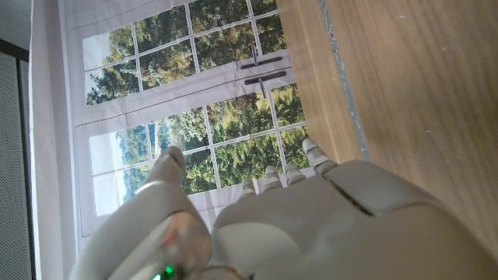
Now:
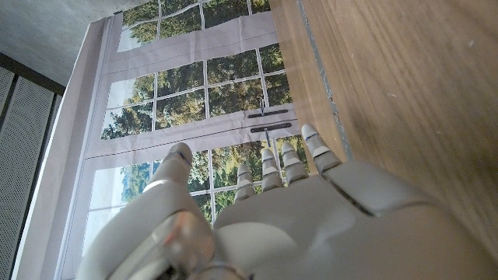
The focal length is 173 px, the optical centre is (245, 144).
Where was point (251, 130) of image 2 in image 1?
[245, 82]
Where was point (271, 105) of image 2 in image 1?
[264, 53]
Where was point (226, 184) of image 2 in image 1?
[224, 139]
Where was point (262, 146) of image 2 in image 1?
[257, 98]
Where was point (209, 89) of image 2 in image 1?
[196, 39]
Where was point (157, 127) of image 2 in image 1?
[145, 87]
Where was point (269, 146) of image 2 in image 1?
[265, 98]
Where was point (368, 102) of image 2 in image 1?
[372, 30]
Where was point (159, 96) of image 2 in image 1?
[140, 51]
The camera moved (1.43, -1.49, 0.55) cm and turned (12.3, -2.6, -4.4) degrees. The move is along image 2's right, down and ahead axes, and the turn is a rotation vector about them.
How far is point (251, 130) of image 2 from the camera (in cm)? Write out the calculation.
Same point in image 1: (245, 82)
Lens distortion: small
Without the rotation = (245, 82) rotated by (-12.3, 2.6, 4.4) degrees = (256, 122)
Disparity in y = 122 − 130 = -8 px, too small to triangulate
Depth ≈ 53.4 cm
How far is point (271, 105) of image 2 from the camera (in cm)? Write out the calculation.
Same point in image 1: (264, 53)
Lens distortion: small, but non-square pixels can throw off triangulation
Depth ≈ 55.4 cm
